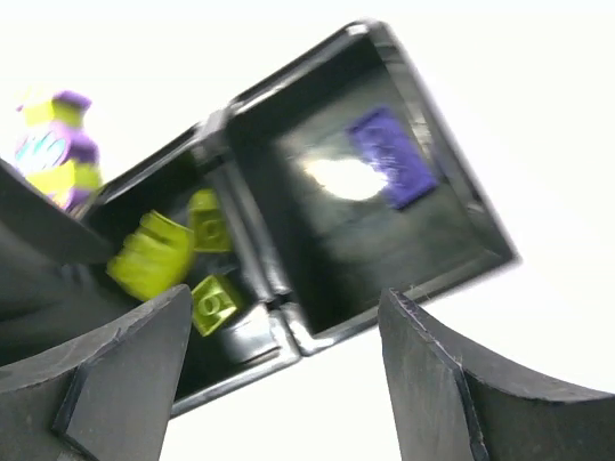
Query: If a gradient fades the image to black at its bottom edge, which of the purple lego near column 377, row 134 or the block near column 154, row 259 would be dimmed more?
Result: The block
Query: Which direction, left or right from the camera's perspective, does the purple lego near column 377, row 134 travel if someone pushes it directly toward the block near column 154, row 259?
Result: Left
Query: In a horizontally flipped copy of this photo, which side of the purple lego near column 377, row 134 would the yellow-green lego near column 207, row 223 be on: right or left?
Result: Right
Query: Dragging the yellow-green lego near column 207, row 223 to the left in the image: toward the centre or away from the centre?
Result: Away from the centre
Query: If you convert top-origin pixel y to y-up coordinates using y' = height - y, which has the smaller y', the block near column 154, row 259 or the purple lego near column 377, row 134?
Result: The block
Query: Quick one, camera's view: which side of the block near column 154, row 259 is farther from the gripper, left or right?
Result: Left
